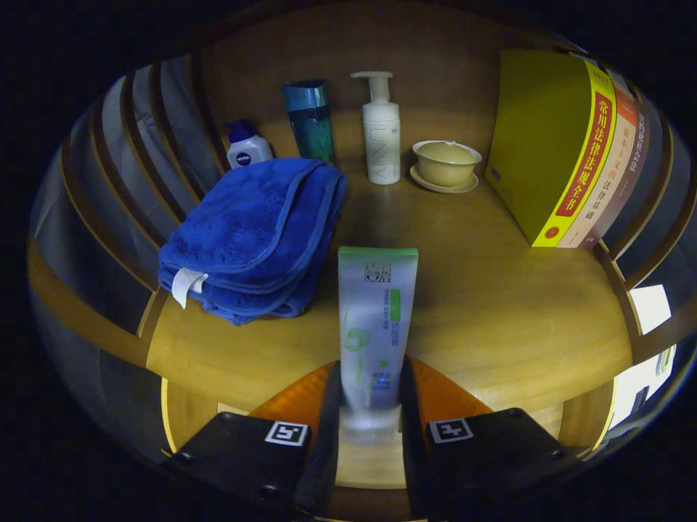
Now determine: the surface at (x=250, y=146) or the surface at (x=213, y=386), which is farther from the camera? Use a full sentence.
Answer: Out of the surface at (x=250, y=146) and the surface at (x=213, y=386), the one further from the camera is the surface at (x=250, y=146).
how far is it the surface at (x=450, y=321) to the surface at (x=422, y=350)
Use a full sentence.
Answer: The actual distance between the surface at (x=450, y=321) and the surface at (x=422, y=350) is close to 0.042 m.
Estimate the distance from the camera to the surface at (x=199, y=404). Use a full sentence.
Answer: The range from the camera to the surface at (x=199, y=404) is 0.168 m.
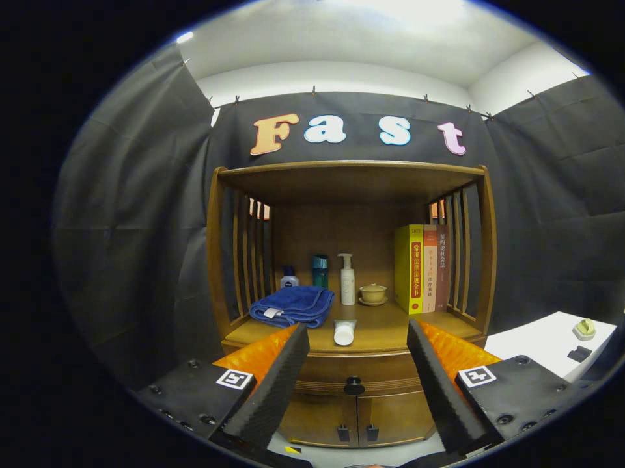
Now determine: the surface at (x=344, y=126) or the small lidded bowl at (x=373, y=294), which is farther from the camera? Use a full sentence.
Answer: Out of the surface at (x=344, y=126) and the small lidded bowl at (x=373, y=294), the one further from the camera is the surface at (x=344, y=126).
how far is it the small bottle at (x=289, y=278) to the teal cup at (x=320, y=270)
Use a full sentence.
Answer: The actual distance between the small bottle at (x=289, y=278) and the teal cup at (x=320, y=270) is close to 0.113 m.
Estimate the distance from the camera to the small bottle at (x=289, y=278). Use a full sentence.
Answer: The range from the camera to the small bottle at (x=289, y=278) is 0.705 m.
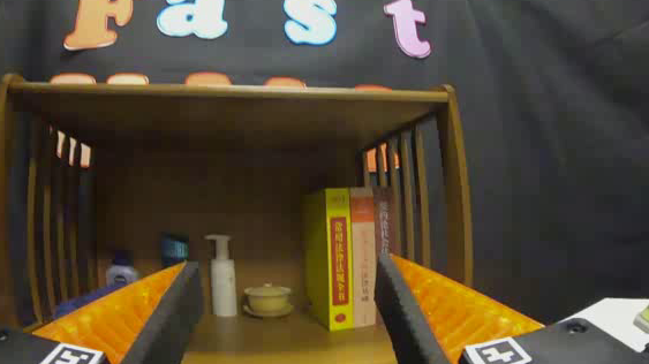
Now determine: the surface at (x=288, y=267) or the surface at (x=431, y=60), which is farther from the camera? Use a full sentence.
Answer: Out of the surface at (x=288, y=267) and the surface at (x=431, y=60), the one further from the camera is the surface at (x=431, y=60).
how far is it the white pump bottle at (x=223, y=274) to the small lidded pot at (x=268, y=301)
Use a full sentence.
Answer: The actual distance between the white pump bottle at (x=223, y=274) and the small lidded pot at (x=268, y=301) is close to 0.103 m.
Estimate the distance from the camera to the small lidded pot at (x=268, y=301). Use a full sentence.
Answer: The range from the camera to the small lidded pot at (x=268, y=301) is 0.675 m.
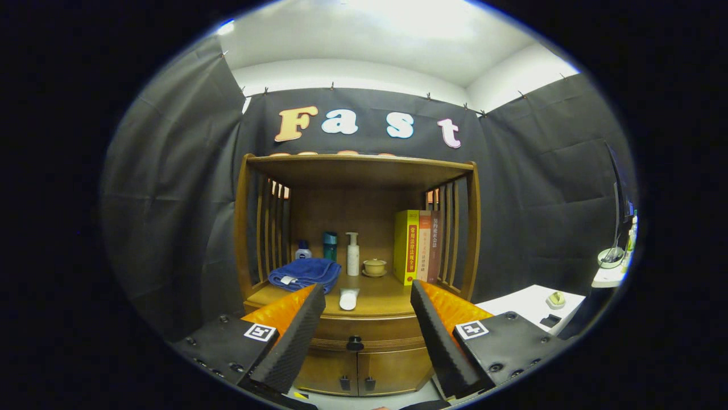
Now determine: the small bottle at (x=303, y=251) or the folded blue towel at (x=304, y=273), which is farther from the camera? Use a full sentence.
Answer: Out of the small bottle at (x=303, y=251) and the folded blue towel at (x=304, y=273), the one further from the camera is the small bottle.
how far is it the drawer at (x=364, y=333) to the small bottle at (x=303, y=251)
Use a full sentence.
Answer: The actual distance between the drawer at (x=364, y=333) and the small bottle at (x=303, y=251) is close to 0.442 m.
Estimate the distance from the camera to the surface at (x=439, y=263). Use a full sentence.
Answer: The range from the camera to the surface at (x=439, y=263) is 0.579 m.
